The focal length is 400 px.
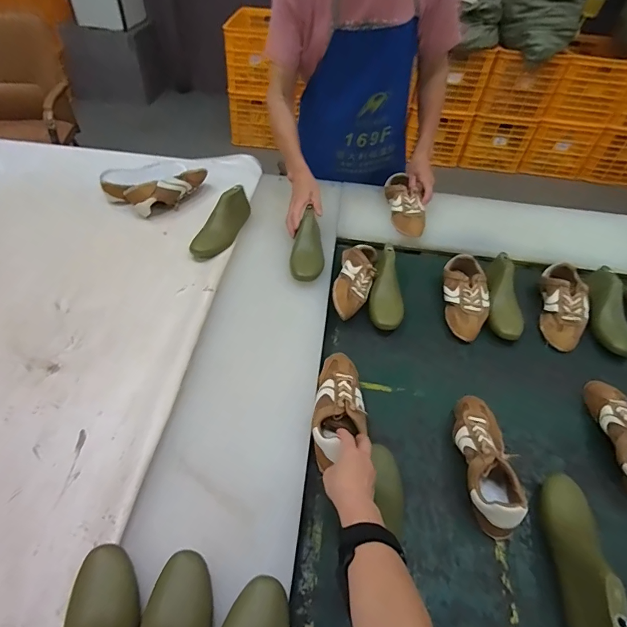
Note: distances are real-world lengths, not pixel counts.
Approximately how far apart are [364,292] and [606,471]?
0.522 meters

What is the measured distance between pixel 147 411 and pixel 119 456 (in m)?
0.079

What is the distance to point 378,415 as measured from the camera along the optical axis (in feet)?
2.383

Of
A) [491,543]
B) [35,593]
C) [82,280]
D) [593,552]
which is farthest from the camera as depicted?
[82,280]

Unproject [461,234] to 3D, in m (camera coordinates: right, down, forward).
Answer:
(0.369, -0.198, 1.021)

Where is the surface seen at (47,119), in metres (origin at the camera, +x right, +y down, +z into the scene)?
(-1.216, -0.885, 1.764)

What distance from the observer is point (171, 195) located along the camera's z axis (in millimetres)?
1016

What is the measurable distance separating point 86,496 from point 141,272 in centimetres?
48.1

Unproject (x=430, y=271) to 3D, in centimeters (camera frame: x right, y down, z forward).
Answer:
(29.8, -10.8, 104.2)

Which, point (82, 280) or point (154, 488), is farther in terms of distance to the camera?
point (82, 280)

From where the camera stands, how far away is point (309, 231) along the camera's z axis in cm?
91.7

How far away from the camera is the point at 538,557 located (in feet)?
1.957

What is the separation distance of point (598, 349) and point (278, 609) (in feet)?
2.679

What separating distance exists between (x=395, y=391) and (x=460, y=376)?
136mm

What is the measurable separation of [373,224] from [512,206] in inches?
14.74

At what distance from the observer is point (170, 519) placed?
20.91 inches

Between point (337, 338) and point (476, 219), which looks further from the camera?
point (476, 219)

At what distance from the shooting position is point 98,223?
100.0cm

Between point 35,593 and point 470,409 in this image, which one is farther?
point 470,409

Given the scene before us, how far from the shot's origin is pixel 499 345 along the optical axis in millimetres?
880

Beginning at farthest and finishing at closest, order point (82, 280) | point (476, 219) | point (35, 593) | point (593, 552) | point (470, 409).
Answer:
point (476, 219) → point (82, 280) → point (470, 409) → point (593, 552) → point (35, 593)

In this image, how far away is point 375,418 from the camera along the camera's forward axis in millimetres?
722

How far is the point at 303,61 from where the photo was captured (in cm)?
98.5
